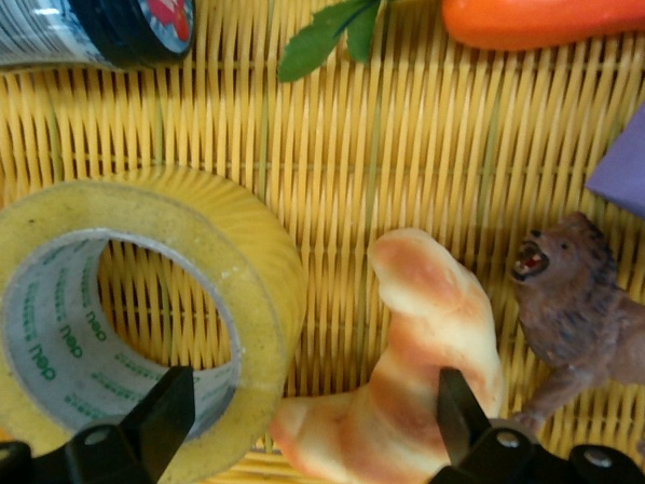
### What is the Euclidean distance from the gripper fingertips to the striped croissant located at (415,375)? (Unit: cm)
3.8 cm

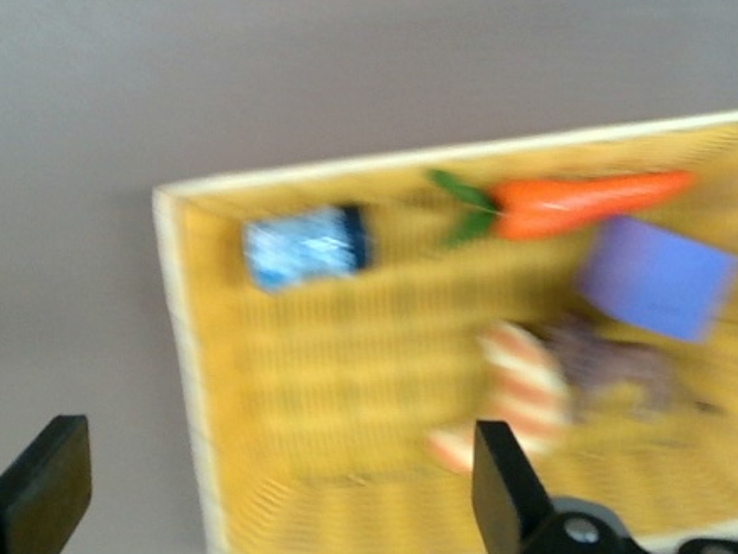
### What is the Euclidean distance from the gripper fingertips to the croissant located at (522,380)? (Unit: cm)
33.1 cm

